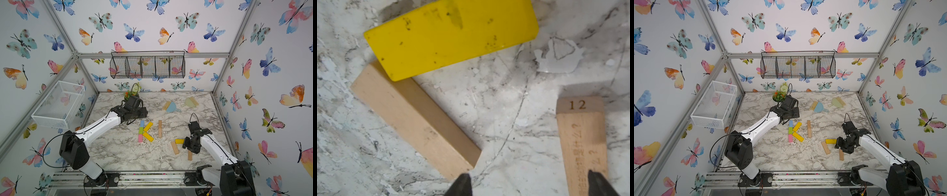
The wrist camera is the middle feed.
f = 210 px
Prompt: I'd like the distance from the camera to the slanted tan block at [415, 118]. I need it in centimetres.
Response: Its depth is about 14.8 cm.

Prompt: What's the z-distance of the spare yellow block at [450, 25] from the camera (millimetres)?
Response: Its depth is about 100 mm.

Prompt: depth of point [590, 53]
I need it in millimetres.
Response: Estimated at 92 mm.

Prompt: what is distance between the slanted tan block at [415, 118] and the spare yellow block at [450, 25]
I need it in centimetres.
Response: The distance is about 6.8 cm.

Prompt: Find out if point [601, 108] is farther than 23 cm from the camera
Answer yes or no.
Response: No

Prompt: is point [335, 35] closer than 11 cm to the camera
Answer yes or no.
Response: No

